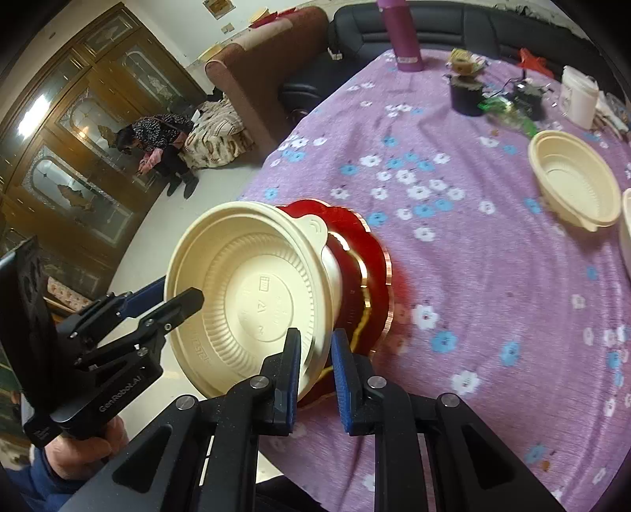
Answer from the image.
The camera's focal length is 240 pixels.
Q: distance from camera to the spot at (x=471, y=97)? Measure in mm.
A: 234 millimeters
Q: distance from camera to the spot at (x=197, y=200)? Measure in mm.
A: 1948 millimeters
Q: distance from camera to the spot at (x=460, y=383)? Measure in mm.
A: 165 millimeters
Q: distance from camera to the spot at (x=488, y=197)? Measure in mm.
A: 214 millimeters
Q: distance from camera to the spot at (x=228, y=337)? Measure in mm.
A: 190 millimeters
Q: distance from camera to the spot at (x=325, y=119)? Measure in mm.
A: 360 millimeters
